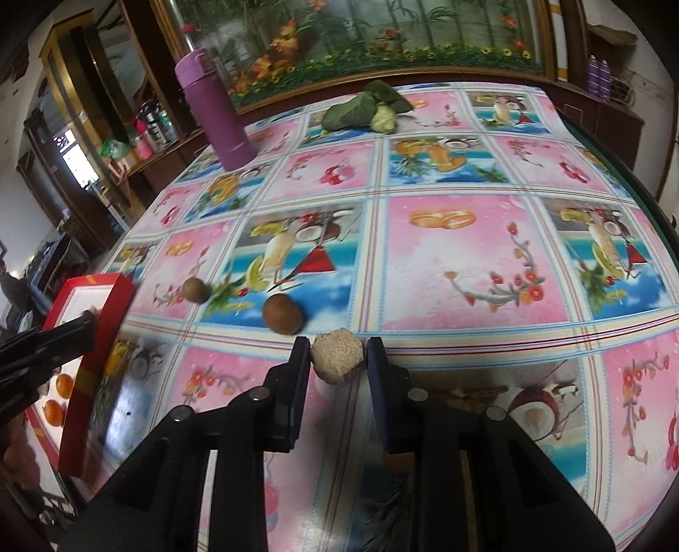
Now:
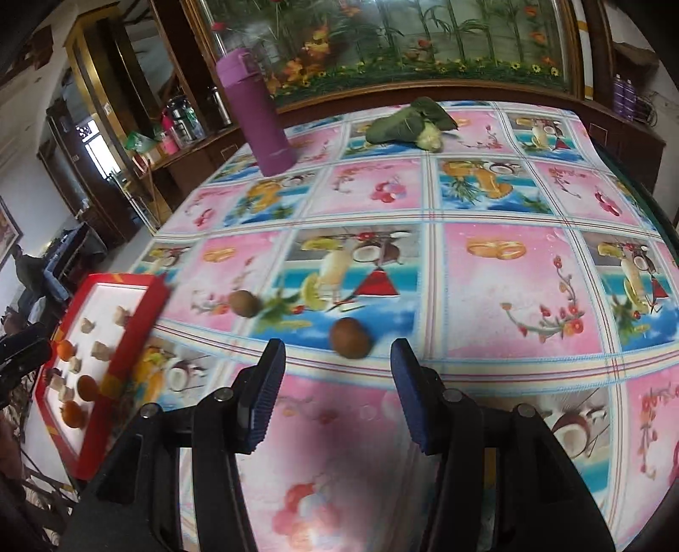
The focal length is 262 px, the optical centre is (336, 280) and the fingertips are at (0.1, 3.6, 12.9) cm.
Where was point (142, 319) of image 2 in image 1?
[110, 315]
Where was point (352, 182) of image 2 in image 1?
[304, 169]
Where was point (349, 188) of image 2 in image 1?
[301, 174]
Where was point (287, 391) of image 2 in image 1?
[229, 370]
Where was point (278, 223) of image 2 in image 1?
[232, 214]
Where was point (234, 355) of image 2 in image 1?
[186, 340]
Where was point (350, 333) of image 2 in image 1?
[280, 308]
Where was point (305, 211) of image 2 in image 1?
[257, 200]
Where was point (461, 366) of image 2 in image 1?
[397, 338]
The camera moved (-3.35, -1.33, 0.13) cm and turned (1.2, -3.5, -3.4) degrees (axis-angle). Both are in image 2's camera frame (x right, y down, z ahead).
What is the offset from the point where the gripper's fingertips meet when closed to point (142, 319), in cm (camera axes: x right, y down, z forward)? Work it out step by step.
Match in image 1: (110, 315)
Lens distortion: too large to triangulate
Depth ≈ 22.5 cm
Right of the camera ≈ -21.1 cm
Down from the camera ≈ 4.2 cm
From the fingertips = (right, down, depth) - fingertips = (-21.1, 4.2, 22.5) - (0.1, 3.6, 12.9) = (-21.2, 0.6, 9.6) cm
If I closed now, would that point be between the fingertips? no
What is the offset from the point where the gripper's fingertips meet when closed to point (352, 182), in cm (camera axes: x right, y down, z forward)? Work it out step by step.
Match in image 1: (304, 169)
Lens distortion: too large to triangulate
Depth ≈ 31.3 cm
Right of the camera ≈ 2.0 cm
Down from the camera ≈ -12.3 cm
From the fingertips = (right, down, depth) - fingertips = (2.0, -12.3, 31.3) - (0.1, 3.6, 12.9) = (1.9, -15.9, 18.4) cm
If I closed now, would that point be between the fingertips? no
